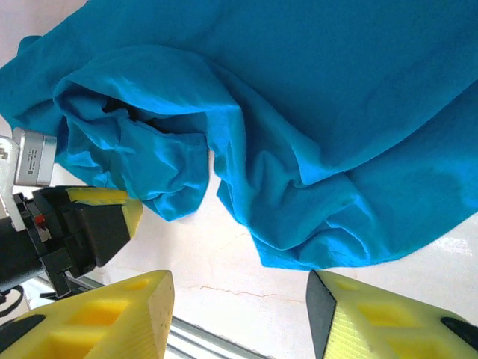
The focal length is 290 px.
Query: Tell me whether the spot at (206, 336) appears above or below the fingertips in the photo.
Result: below
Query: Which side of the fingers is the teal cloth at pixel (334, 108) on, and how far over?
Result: right 6.1 cm
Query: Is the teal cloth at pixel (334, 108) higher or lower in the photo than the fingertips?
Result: higher
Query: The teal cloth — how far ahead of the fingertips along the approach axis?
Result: 12.5 cm
